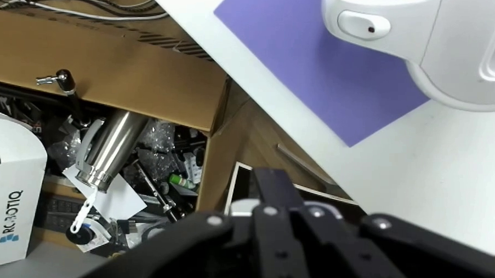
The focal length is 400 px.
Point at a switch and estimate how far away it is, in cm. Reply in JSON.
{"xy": [363, 25], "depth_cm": 28.6}
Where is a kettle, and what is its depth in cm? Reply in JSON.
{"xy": [465, 50], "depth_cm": 27.4}
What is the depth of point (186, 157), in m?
1.088
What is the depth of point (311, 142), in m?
0.552
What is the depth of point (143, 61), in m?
1.011
